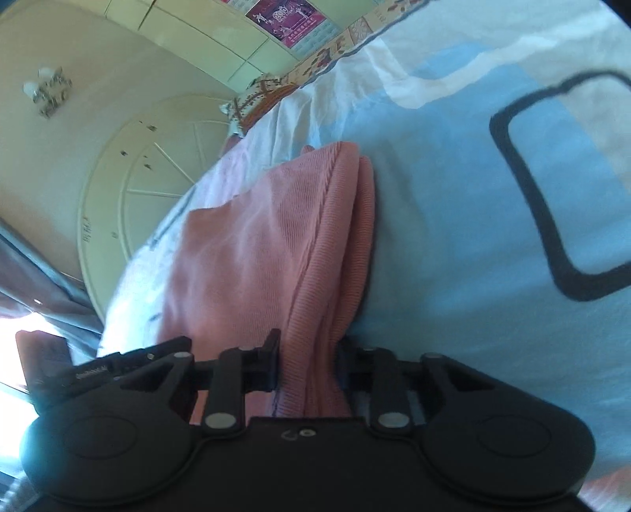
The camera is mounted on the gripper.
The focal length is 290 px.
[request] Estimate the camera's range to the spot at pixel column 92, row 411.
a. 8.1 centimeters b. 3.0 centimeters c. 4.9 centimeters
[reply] c. 4.9 centimeters
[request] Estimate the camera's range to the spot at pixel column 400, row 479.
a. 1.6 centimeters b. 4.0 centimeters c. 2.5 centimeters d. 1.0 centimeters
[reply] b. 4.0 centimeters
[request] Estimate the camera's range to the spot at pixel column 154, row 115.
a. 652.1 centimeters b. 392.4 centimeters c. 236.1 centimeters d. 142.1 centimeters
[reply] d. 142.1 centimeters
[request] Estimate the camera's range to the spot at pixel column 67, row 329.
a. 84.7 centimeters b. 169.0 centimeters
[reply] a. 84.7 centimeters
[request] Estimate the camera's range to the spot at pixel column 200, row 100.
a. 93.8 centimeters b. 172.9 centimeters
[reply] b. 172.9 centimeters
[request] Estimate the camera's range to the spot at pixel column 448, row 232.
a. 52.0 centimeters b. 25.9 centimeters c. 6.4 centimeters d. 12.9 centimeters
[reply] d. 12.9 centimeters
